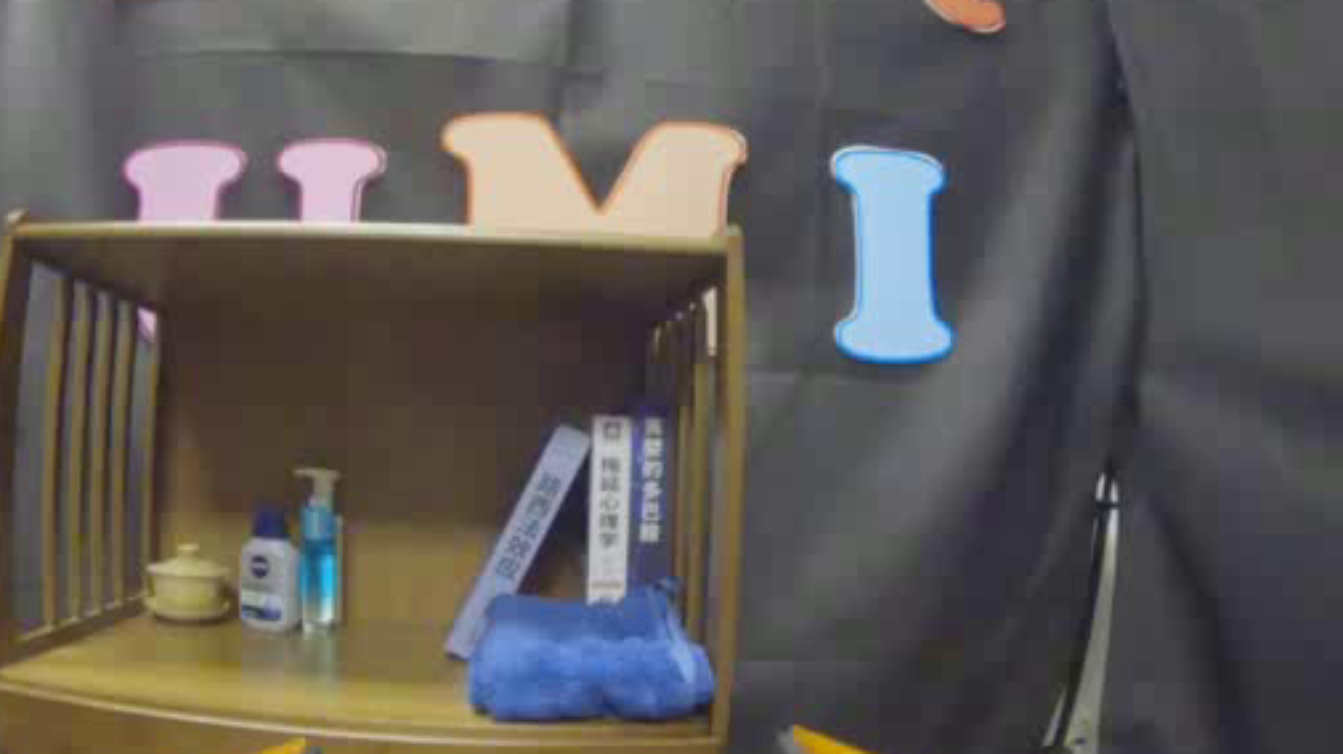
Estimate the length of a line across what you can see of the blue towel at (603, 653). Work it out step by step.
Physical size ~ 15.9 cm
Edges: (473, 653), (702, 653)
Size in pixels = 702 - 473 = 229 px
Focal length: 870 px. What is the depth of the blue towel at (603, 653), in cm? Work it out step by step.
Distance = focal length * physical size / size in pixels = 870 * 15.9 / 229 = 60.4 cm
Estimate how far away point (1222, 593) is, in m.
0.861
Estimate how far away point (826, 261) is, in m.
1.018
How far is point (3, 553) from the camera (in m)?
0.553
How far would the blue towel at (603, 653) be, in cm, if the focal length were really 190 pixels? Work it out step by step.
Distance = focal length * physical size / size in pixels = 190 * 15.9 / 229 = 13.2 cm
